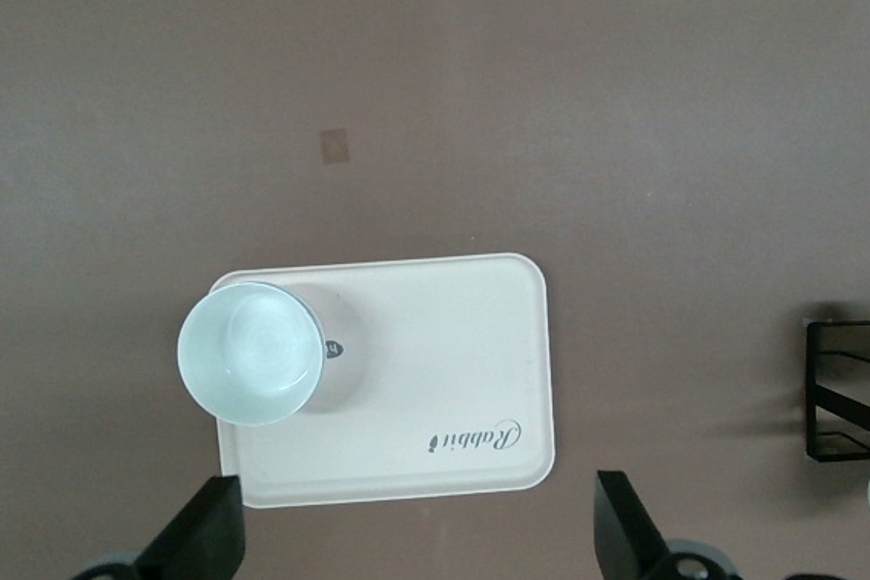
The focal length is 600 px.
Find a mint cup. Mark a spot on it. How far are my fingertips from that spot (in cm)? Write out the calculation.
Where the fingertips would meet: at (421, 484), depth ≈ 16.4 cm
Mint cup: at (250, 341), depth ≈ 53.0 cm
Forward = object depth − fingertip depth = 53.0 − 16.4 = 36.6 cm
Right of the fingertips ≈ -17.6 cm
Down from the fingertips ≈ 1.1 cm
Distance = √(forward² + right² + down²) = √(36.6² + (-17.6)² + 1.1²) = 40.6 cm
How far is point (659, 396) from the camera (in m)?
0.557
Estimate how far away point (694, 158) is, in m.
0.542
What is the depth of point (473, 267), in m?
0.544
